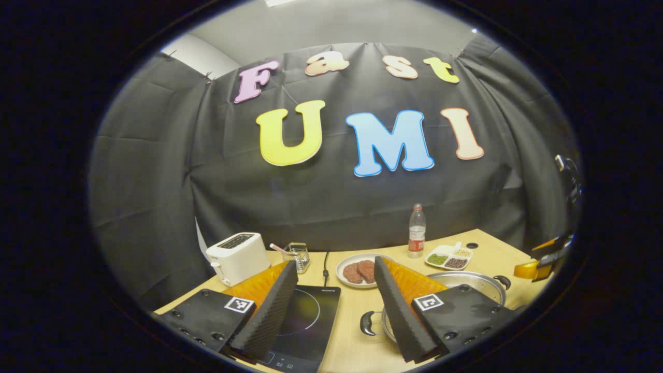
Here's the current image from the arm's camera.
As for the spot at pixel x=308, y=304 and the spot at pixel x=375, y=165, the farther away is the spot at pixel x=375, y=165.
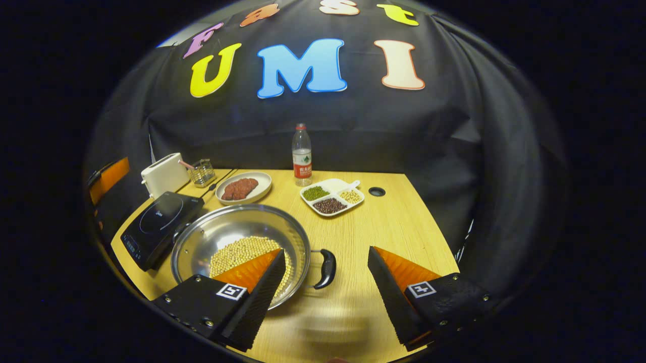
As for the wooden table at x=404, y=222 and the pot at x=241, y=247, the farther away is the wooden table.
